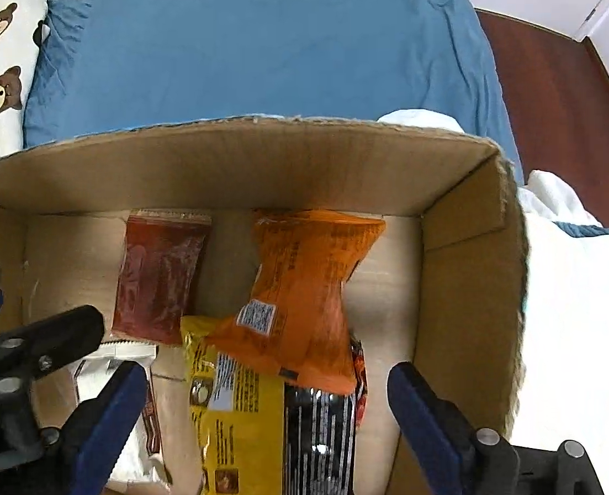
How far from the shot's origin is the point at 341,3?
2.159ft

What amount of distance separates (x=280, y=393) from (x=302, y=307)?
48mm

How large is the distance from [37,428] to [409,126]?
0.146m

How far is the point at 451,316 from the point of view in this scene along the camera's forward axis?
0.508ft

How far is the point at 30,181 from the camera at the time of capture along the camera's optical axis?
0.152 metres

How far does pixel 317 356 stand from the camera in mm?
160

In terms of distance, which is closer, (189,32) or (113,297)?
(113,297)

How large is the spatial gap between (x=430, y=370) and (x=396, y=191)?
0.320ft

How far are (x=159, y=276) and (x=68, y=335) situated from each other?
0.120 meters

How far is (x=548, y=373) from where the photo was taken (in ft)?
0.597

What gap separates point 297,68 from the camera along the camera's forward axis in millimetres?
642

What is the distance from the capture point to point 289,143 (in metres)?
0.130

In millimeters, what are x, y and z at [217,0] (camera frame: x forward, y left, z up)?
(690, 200, 644)

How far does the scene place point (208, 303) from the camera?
0.210 meters

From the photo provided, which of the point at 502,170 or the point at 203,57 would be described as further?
the point at 203,57

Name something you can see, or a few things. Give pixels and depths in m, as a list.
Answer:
- sheet (257, 25): 0.670 m
- box (462, 206): 0.148 m
- orange bag (300, 295): 0.164 m
- dark red packet (160, 279): 0.212 m
- yellow bag (236, 427): 0.164 m

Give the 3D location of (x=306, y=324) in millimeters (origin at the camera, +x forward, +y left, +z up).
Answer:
(162, -1, -37)

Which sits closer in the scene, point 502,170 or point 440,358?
point 502,170
